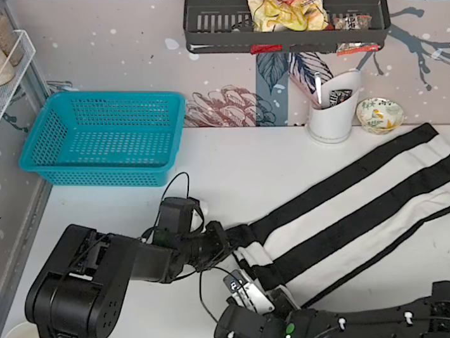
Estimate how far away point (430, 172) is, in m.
1.112
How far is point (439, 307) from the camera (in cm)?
50.7
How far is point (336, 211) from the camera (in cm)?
105.1
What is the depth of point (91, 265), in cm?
58.9
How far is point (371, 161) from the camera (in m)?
1.153
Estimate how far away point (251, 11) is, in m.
0.895
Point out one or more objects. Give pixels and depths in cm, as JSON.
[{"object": "small floral ceramic bowl", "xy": [375, 114], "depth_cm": 126.0}, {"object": "teal plastic basket", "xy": [74, 139], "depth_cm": 123.0}, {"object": "clear glass spice shaker", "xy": [0, 30], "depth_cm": 86.5}, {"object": "white utensil holder cup", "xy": [330, 122], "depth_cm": 115.9}]
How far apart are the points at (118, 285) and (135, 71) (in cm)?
73.2
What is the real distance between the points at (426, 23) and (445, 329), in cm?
78.8
